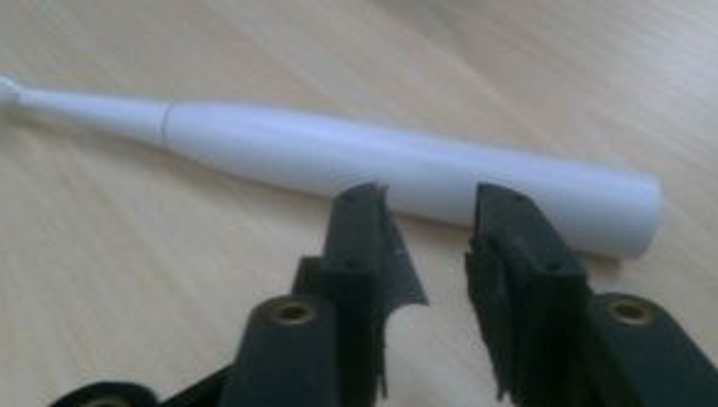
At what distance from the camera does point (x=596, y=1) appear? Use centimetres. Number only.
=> 23
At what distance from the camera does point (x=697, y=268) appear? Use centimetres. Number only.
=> 16
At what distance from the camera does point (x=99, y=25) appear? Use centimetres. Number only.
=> 22
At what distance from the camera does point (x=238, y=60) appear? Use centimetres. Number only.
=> 21
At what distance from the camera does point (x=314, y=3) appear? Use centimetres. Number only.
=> 23
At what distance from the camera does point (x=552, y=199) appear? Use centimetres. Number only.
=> 15
